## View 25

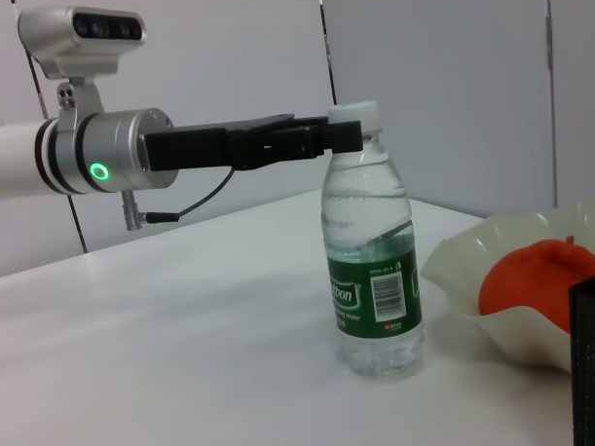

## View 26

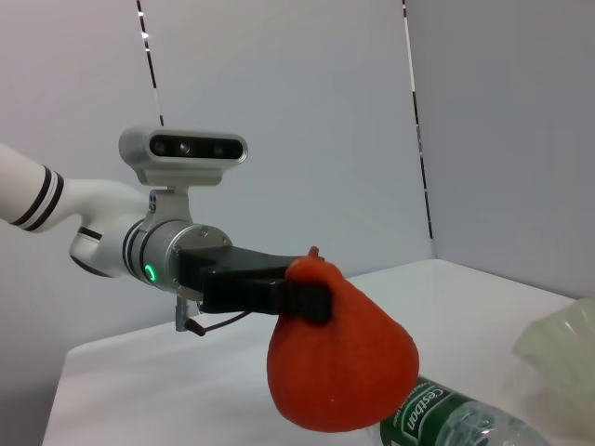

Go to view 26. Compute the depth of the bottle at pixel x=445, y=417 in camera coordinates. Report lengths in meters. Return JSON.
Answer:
{"answer_m": 0.355}
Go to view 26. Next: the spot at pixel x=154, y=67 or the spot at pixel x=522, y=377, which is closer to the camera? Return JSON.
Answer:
{"answer": "spot at pixel x=522, y=377"}
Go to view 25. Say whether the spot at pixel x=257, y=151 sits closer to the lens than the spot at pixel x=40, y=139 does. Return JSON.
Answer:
{"answer": true}
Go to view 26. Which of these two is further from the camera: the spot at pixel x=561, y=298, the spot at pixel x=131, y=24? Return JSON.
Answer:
{"answer": "spot at pixel x=131, y=24"}
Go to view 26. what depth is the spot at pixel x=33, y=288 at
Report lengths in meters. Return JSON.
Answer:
{"answer_m": 0.790}
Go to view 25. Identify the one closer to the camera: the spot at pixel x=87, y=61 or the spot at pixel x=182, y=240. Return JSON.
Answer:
{"answer": "spot at pixel x=87, y=61"}
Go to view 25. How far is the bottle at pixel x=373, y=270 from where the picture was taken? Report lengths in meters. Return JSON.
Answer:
{"answer_m": 0.359}
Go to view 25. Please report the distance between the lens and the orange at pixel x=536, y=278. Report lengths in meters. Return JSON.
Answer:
{"answer_m": 0.376}
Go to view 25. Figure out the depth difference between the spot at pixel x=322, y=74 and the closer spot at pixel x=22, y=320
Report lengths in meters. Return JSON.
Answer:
{"answer_m": 0.275}
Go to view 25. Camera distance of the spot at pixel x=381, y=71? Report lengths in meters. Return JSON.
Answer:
{"answer_m": 0.771}
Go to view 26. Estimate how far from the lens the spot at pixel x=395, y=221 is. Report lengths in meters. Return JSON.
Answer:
{"answer_m": 0.935}
